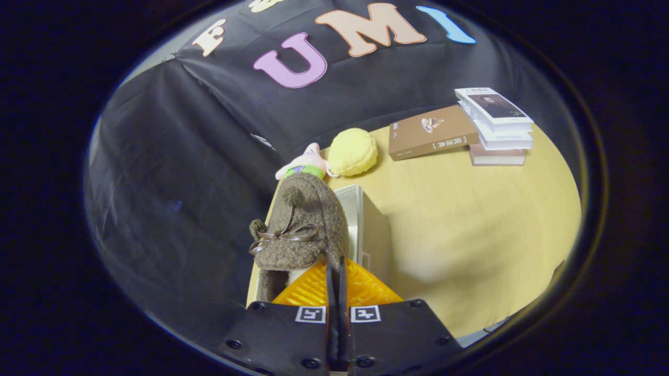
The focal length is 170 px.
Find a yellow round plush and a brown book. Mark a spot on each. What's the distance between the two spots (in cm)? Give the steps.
Yellow round plush: at (354, 152), depth ≈ 47.8 cm
Brown book: at (440, 129), depth ≈ 39.4 cm
Difference in the image plane ≈ 25.7 cm
Depth difference = 47.8 - 39.4 = 8.4 cm
Total distance = √(difference in the image plane² + depth difference²) = √(25.7² + 8.4²) = 27.0 cm
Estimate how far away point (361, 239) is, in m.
0.23
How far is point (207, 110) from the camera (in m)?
0.56
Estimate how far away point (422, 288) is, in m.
0.28
